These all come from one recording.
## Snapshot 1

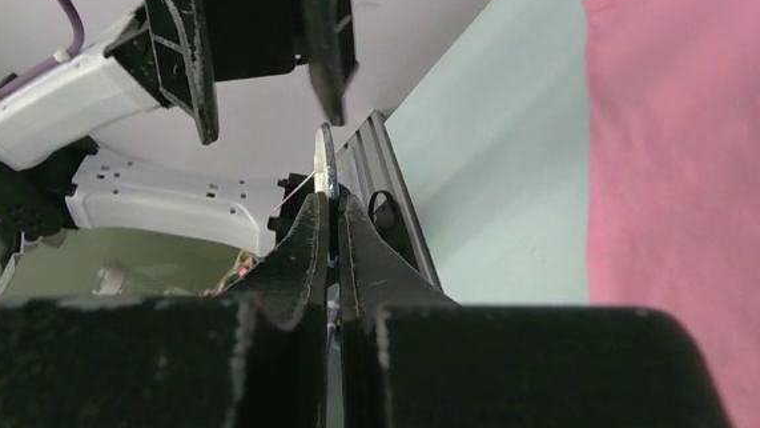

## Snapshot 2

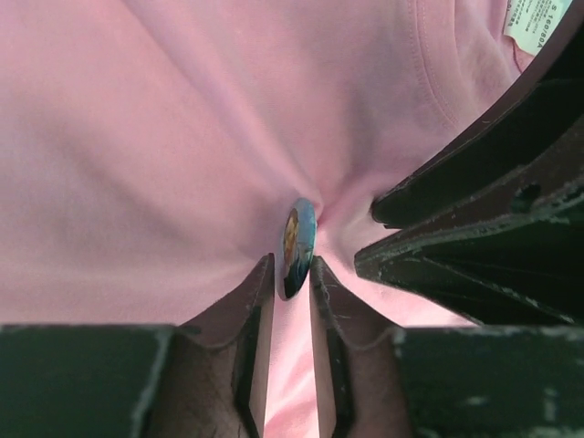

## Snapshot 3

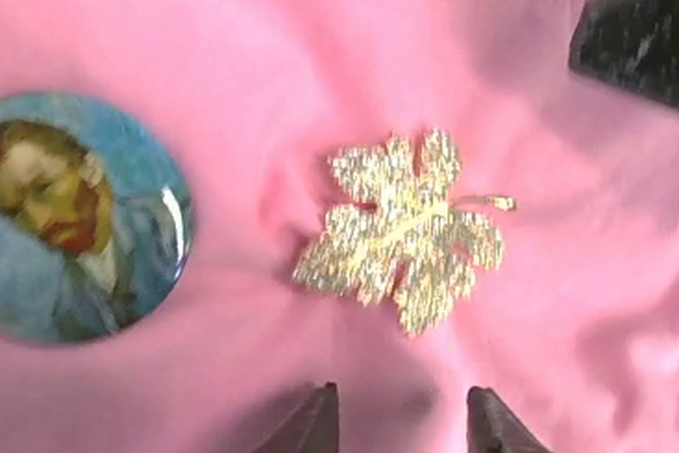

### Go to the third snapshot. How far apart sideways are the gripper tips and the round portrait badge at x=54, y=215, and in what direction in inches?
left: 2.3 inches

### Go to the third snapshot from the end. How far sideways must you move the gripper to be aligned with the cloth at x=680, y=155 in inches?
right: 9.2 inches

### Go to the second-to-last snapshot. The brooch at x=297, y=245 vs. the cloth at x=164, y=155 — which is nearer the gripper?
the brooch

